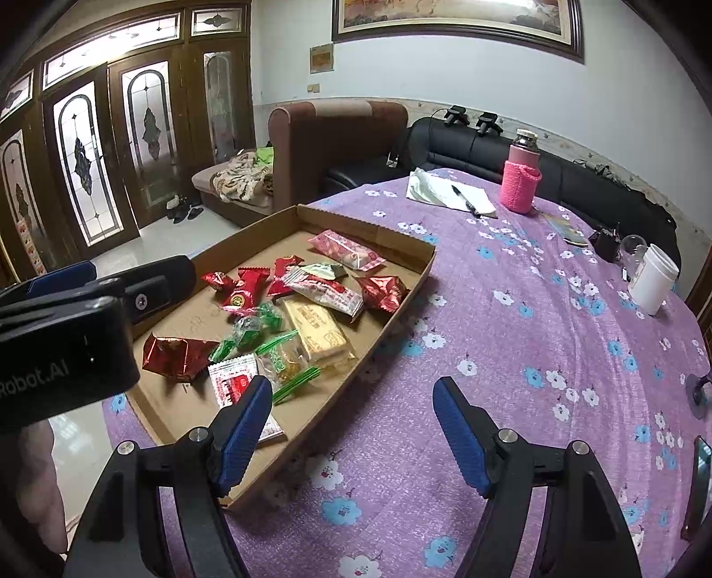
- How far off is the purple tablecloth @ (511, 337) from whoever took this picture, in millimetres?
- 242 millimetres
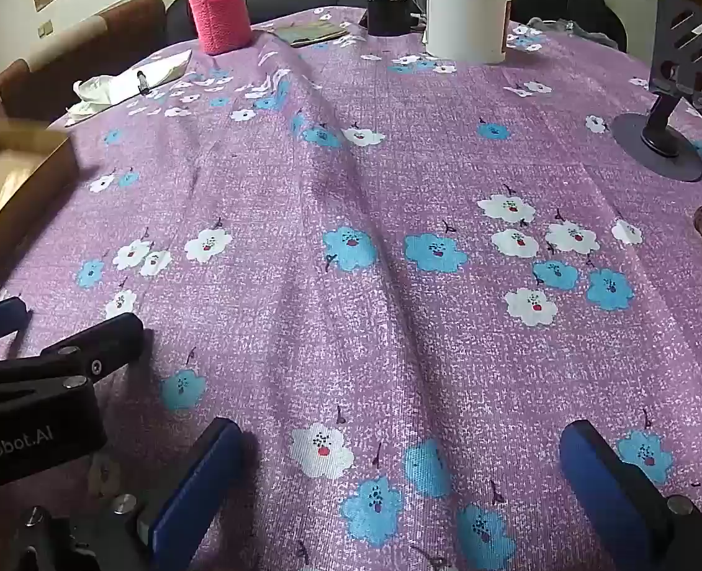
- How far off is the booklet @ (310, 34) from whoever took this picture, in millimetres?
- 429 millimetres
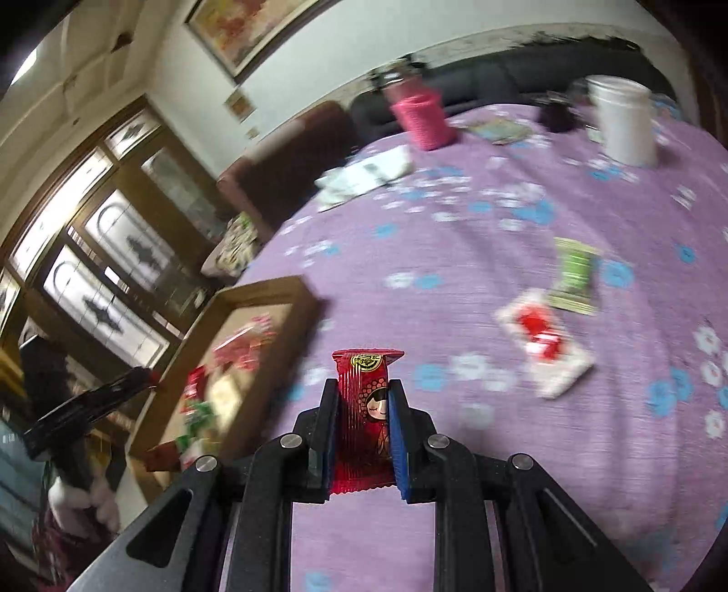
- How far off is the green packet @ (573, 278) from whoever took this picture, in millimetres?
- 150 millimetres
